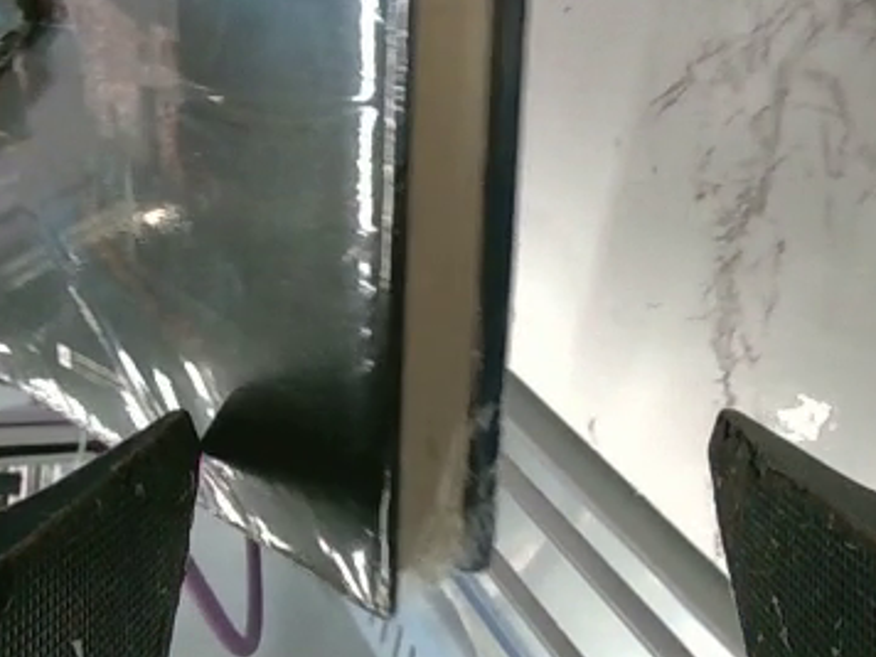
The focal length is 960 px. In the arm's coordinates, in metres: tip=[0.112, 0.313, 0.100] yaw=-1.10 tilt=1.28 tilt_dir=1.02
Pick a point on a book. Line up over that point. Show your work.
Book: pixel (227, 200)
Spot straight below the gripper: (849, 415)
Offset right in the picture ~ 0.002 m
Offset up in the picture ~ 0.033 m
Picture right, in the arm's axes = (cos(yaw), sin(yaw)) = (cos(-1.10), sin(-1.10)) = (0.454, -0.891)
Picture up, in the arm's axes = (-sin(yaw), cos(yaw)) = (0.891, 0.454)
Move = offset right * picture right + offset up * picture up = 0.002 * (0.454, -0.891) + 0.033 * (0.891, 0.454) = (0.030, 0.013) m
New position = tip + move = (0.112, 0.313) + (0.030, 0.013) = (0.142, 0.326) m
Distance to move = sqrt(0.030**2 + 0.013**2) = 0.033 m
Lined up already (within 0.02 m)? 0.033 >= 0.02, so no
